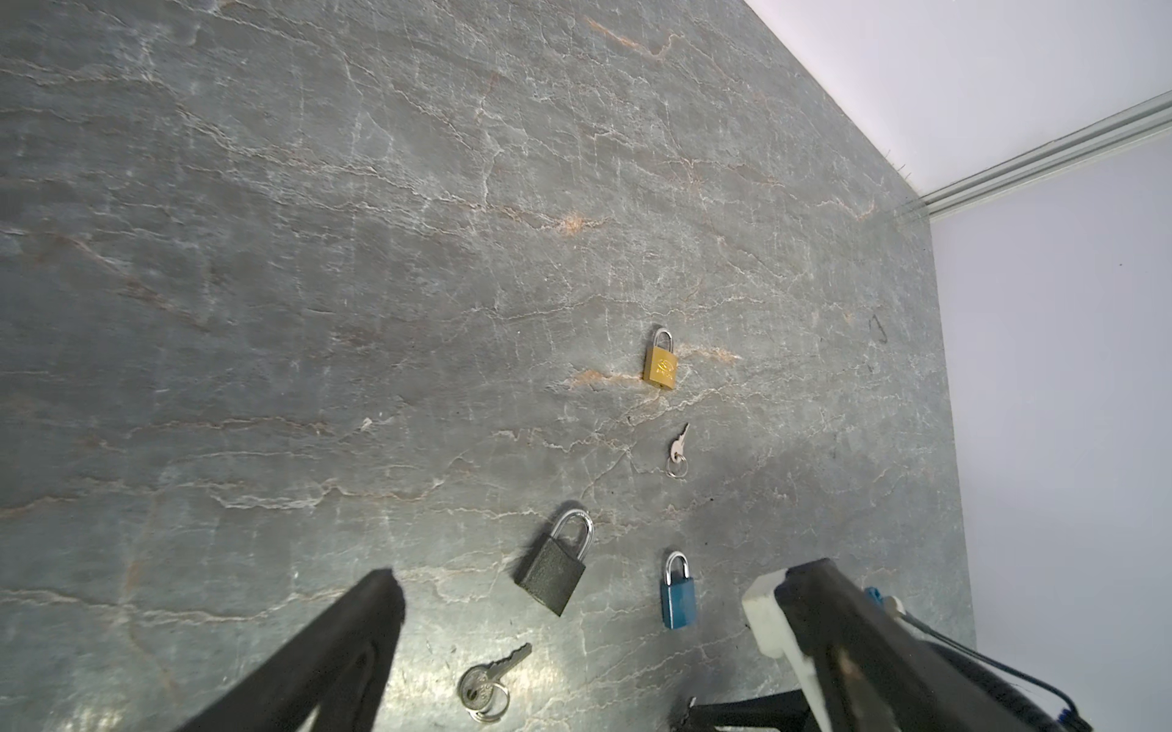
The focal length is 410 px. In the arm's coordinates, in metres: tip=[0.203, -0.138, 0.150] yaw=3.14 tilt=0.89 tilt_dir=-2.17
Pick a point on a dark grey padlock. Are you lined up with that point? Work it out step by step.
Dark grey padlock: at (551, 575)
Going straight down, the gripper lands at: (429, 526)
Offset right in the image ≈ 0.062 m
Offset up in the image ≈ -0.027 m
Image right, in the arm's axes = (cos(yaw), sin(yaw)) = (cos(3.14), sin(3.14)) = (-1.000, 0.002)
Image up, in the arm's axes = (-sin(yaw), cos(yaw)) = (-0.002, -1.000)
Move = offset right × image right + offset up × image up = 0.062 × (-1.000, 0.002) + (-0.027) × (-0.002, -1.000) = (-0.062, 0.027) m
New position = tip + move = (0.203, -0.138) + (-0.062, 0.027) = (0.141, -0.111) m
Distance to move = √((-0.062)² + 0.027²) = 0.068 m
Lined up (within 0.02 m)? 0.068 ≥ 0.02, so no
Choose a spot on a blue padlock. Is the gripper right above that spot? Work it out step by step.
Blue padlock: at (677, 593)
Going straight down, the gripper lands at: (429, 526)
Offset right in the image ≈ 0.159 m
Offset up in the image ≈ -0.051 m
Image right, in the arm's axes = (cos(yaw), sin(yaw)) = (cos(3.14), sin(3.14)) = (-1.000, 0.002)
Image up, in the arm's axes = (-sin(yaw), cos(yaw)) = (-0.002, -1.000)
Move = offset right × image right + offset up × image up = 0.159 × (-1.000, 0.002) + (-0.051) × (-0.002, -1.000) = (-0.159, 0.051) m
New position = tip + move = (0.203, -0.138) + (-0.159, 0.051) = (0.044, -0.087) m
Distance to move = √((-0.159)² + 0.051²) = 0.167 m
Lined up (within 0.02 m)? 0.167 ≥ 0.02, so no
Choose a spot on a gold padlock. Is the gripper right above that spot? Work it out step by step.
Gold padlock: at (661, 359)
Going straight down, the gripper lands at: (429, 526)
Offset right in the image ≈ 0.149 m
Offset up in the image ≈ 0.096 m
Image right, in the arm's axes = (cos(yaw), sin(yaw)) = (cos(3.14), sin(3.14)) = (-1.000, 0.002)
Image up, in the arm's axes = (-sin(yaw), cos(yaw)) = (-0.002, -1.000)
Move = offset right × image right + offset up × image up = 0.149 × (-1.000, 0.002) + 0.096 × (-0.002, -1.000) = (-0.149, -0.096) m
New position = tip + move = (0.203, -0.138) + (-0.149, -0.096) = (0.054, -0.234) m
Distance to move = √((-0.149)² + (-0.096)²) = 0.177 m
Lined up (within 0.02 m)? 0.177 ≥ 0.02, so no
